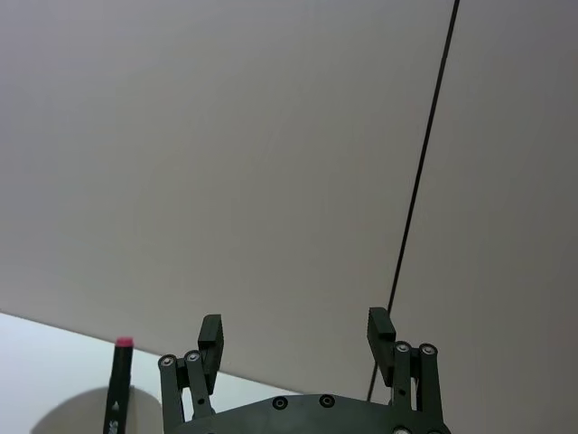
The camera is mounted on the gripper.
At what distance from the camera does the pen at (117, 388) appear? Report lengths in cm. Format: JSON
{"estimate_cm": 27.1}
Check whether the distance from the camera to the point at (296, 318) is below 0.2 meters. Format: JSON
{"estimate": false}
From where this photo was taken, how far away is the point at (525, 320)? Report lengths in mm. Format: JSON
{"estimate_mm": 420}
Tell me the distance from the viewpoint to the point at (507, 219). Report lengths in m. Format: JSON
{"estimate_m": 0.401}
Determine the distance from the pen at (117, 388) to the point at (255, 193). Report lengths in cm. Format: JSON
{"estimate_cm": 26.4}
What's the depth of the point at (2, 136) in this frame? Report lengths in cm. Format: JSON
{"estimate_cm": 50.4}
